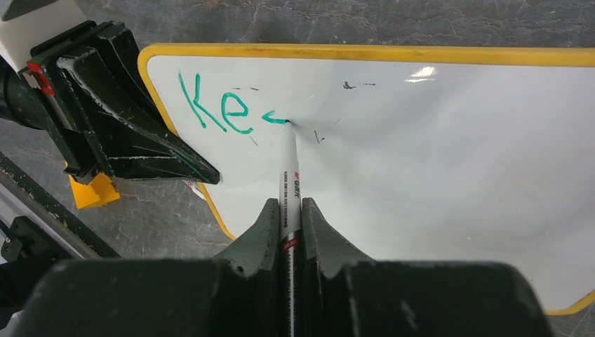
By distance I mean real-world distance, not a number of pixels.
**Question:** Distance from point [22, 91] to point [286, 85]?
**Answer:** 17.2 centimeters

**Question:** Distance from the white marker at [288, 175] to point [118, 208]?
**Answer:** 33.8 centimeters

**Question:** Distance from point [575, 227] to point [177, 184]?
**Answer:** 36.0 centimeters

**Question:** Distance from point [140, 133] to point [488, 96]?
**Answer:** 20.3 centimeters

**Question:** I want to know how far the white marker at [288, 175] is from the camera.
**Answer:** 14.6 centimeters

